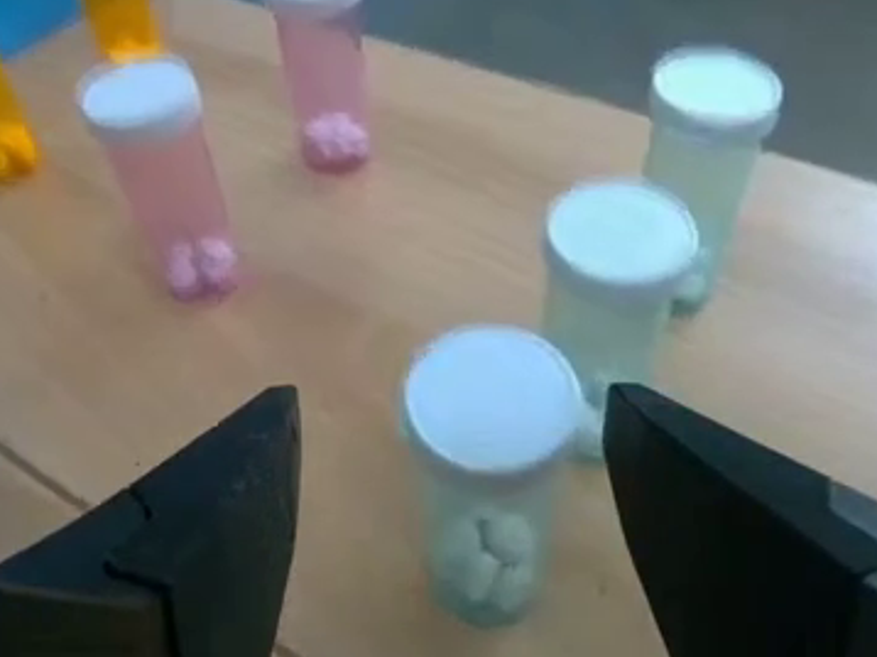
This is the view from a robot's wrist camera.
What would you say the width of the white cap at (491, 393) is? 2.5 centimeters.
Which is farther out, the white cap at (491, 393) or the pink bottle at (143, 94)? The pink bottle.
